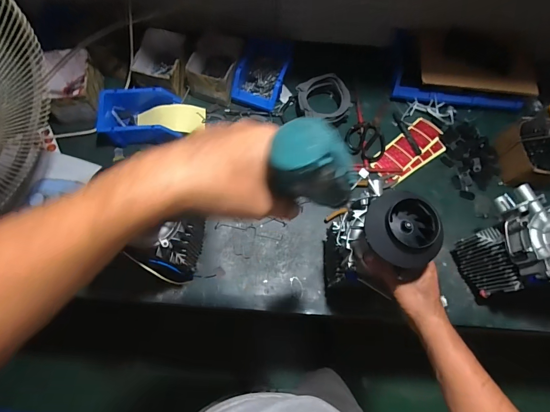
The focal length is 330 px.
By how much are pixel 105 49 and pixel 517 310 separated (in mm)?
1113

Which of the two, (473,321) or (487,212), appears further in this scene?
(487,212)

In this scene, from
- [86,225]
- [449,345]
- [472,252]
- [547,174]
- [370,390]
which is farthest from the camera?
[370,390]

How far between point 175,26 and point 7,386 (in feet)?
3.90

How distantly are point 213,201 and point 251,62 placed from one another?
2.492 feet

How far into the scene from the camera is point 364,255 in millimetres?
518

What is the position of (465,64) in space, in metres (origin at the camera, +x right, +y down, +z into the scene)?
(0.501, -0.374, 0.861)

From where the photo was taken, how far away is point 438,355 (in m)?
0.42

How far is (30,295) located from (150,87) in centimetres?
71.7

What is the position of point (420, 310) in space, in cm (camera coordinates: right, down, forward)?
(20.2, 14.5, 45.5)

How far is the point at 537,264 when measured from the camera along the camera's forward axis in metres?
0.55

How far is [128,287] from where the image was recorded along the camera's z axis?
123.8 centimetres

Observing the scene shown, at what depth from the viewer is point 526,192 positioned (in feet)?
1.88

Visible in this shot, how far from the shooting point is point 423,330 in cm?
44.4

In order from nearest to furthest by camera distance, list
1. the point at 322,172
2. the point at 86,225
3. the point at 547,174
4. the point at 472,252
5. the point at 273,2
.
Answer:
the point at 86,225 → the point at 322,172 → the point at 472,252 → the point at 547,174 → the point at 273,2

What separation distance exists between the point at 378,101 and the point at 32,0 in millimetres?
859

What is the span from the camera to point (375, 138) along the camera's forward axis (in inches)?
33.30

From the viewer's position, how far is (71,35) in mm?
816

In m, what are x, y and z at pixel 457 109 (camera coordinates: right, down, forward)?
(0.495, -0.261, 0.888)

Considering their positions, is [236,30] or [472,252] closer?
[472,252]

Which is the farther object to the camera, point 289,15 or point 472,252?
point 289,15

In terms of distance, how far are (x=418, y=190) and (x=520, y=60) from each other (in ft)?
1.50

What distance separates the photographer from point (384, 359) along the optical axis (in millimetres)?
1307
